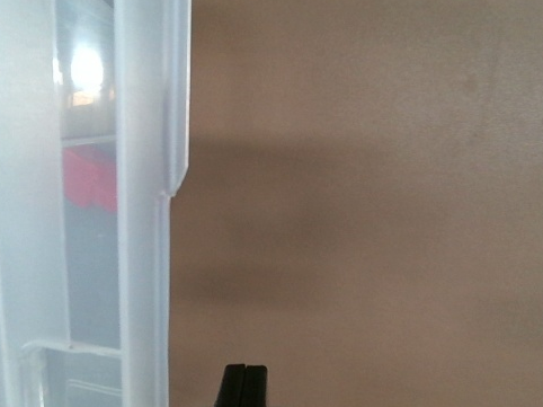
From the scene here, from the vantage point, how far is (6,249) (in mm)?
225

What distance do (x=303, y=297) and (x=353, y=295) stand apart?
33 millimetres

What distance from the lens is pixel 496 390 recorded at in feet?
0.91

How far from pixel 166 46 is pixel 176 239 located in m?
0.16

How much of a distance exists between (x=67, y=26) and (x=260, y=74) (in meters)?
0.11

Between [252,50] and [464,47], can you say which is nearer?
[464,47]

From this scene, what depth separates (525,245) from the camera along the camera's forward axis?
26.1 cm

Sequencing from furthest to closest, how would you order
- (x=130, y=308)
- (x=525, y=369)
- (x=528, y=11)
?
(x=525, y=369) → (x=528, y=11) → (x=130, y=308)

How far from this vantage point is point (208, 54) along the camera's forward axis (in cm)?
28.0

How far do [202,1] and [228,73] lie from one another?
0.05m

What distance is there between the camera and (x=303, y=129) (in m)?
0.28

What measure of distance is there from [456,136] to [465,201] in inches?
1.54

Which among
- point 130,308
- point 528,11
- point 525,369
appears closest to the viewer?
point 130,308

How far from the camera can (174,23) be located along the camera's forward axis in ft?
0.58

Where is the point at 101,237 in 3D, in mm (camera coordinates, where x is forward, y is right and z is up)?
(256, -100, -20)

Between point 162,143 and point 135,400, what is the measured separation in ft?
0.38

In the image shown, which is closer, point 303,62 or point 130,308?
point 130,308

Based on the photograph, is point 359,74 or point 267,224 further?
point 267,224

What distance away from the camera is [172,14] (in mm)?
175

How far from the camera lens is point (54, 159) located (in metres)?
0.24

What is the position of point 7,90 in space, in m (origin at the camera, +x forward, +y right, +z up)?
(0.218, -0.131, 0.056)

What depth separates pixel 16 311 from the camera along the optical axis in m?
0.23

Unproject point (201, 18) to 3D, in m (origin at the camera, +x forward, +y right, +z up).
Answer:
(0.278, -0.044, 0.115)
